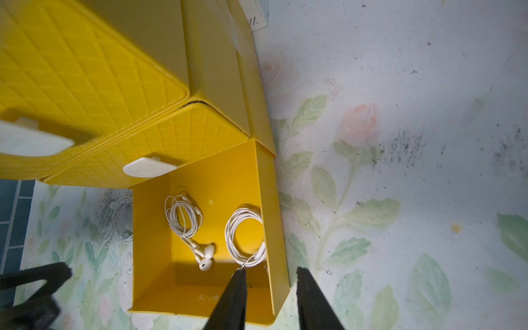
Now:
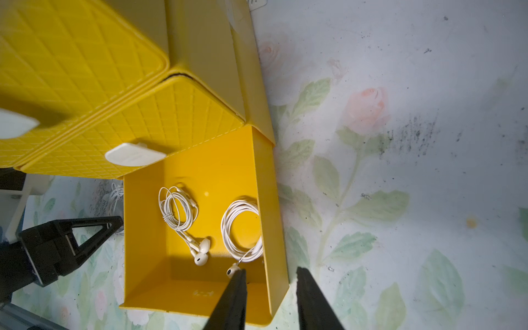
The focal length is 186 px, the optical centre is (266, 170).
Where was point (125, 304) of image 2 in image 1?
[133, 308]
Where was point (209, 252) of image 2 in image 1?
[213, 258]
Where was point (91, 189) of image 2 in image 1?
[97, 197]
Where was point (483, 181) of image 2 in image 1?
[465, 189]
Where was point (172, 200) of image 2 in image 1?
[177, 207]
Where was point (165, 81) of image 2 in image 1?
[184, 107]
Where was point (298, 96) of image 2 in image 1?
[297, 110]
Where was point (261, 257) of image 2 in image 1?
[264, 262]
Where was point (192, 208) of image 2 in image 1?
[197, 215]
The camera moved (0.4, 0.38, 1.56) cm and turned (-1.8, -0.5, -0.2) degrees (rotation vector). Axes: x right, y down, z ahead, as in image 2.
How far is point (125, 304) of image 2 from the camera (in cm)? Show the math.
In image 1: (133, 308)
Lens distortion: small, but non-square pixels can throw off triangulation
Depth ≈ 21.4 cm
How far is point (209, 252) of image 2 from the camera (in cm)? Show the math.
In image 1: (213, 258)
Lens distortion: small, but non-square pixels can throw off triangulation
Depth ≈ 25.0 cm
